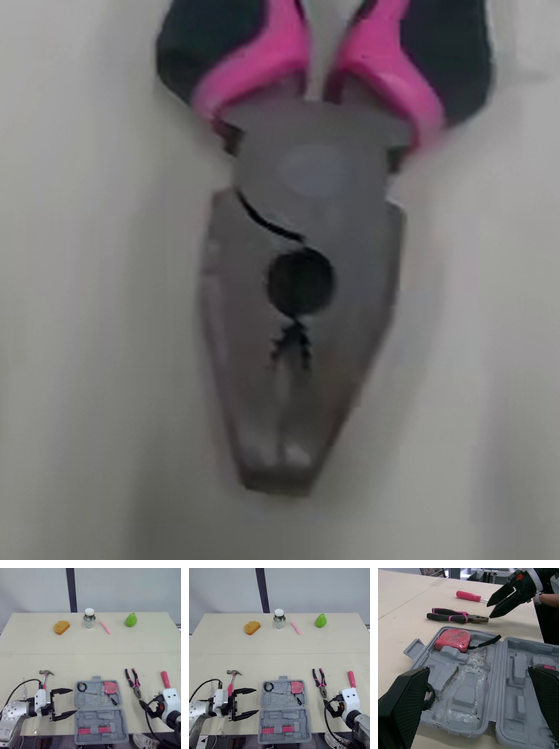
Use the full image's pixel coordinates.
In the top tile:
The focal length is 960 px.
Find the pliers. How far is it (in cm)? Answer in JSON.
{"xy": [311, 270], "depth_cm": 13.3}
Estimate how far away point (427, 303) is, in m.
0.139
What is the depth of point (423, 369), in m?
0.137
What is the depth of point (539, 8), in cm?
15.4
